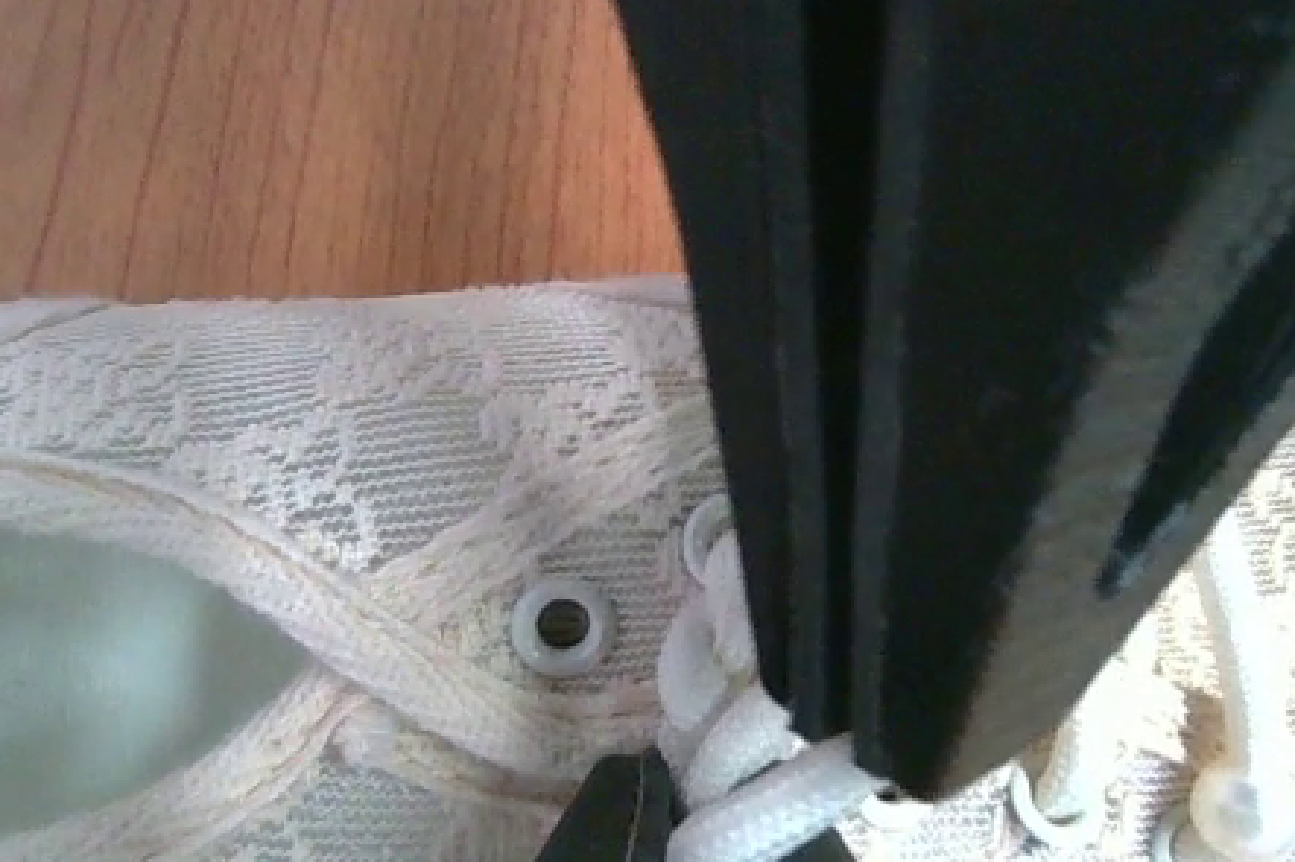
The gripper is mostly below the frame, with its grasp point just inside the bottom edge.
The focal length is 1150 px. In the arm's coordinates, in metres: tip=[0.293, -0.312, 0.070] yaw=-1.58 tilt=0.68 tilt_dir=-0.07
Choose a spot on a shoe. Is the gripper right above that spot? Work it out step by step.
Shoe: pixel (211, 638)
Spot straight below the gripper: (699, 830)
Error right in the picture ≈ -0.042 m
Error up in the picture ≈ 0.016 m
Picture right, in the arm's axes = (cos(yaw), sin(yaw)) = (cos(-1.58), sin(-1.58)) = (-0.009, -1.000)
Picture up, in the arm's axes = (-sin(yaw), cos(yaw)) = (1.000, -0.009)
Move = error right * picture right + error up * picture up = -0.042 * (-0.009, -1.000) + 0.016 * (1.000, -0.009) = (0.016, 0.042) m
New position = tip + move = (0.293, -0.312) + (0.016, 0.042) = (0.309, -0.270) m
Distance to move = sqrt(0.016^2 + 0.042^2) = 0.045 m
Lined up (within 0.02 m)? 0.045 >= 0.02, so no
